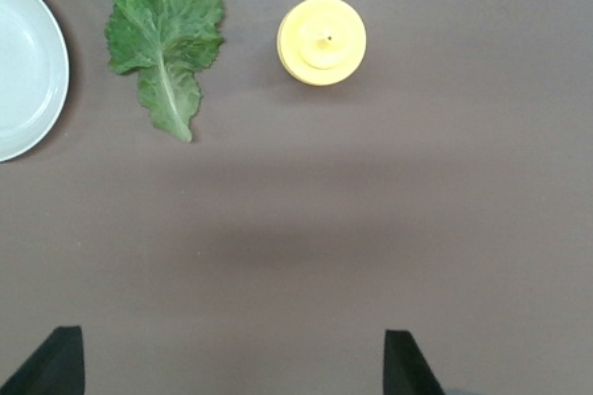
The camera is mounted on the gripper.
- Starting at the leaf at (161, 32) and applying the offset to the yellow squeeze bottle at (320, 32) twice, on which side of the yellow squeeze bottle at (320, 32) do you land, left or right?
- right
- If a cloth is pulled across the picture starting from the left edge, which gets covered first: the yellow squeeze bottle at (320, 32) or the leaf?
- the leaf
